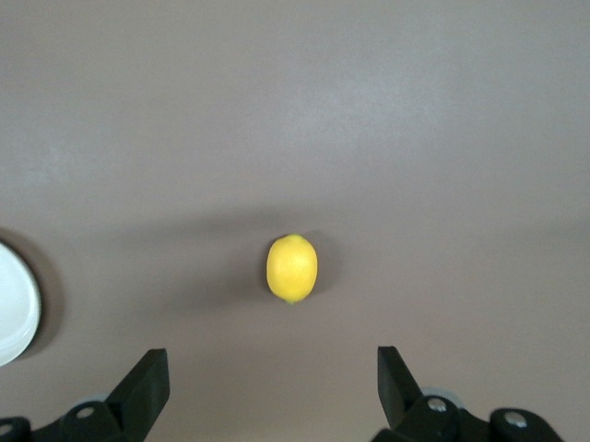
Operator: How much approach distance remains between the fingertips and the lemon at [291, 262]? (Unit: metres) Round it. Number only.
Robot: 0.26
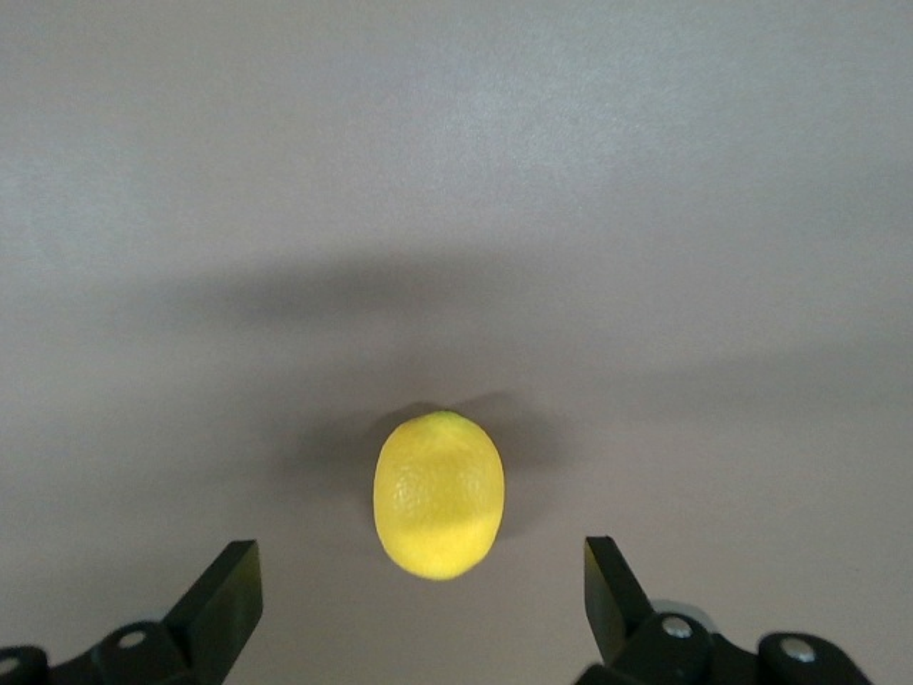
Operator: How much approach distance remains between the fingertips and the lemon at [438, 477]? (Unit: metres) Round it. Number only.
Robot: 0.08
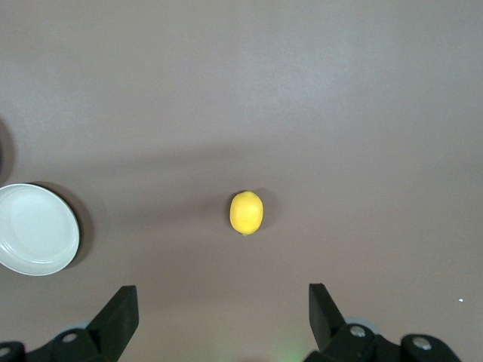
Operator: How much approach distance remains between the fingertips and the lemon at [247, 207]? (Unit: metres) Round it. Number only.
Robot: 0.37
